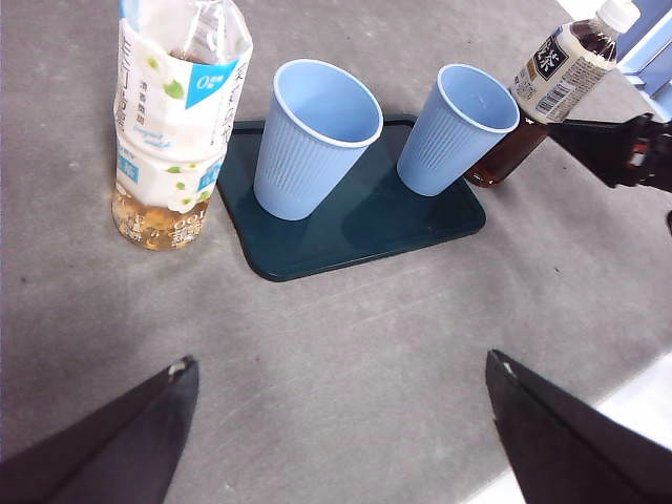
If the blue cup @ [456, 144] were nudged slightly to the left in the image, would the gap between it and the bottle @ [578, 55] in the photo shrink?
No.
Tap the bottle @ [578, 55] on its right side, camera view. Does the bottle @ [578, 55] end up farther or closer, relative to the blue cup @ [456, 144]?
Closer.
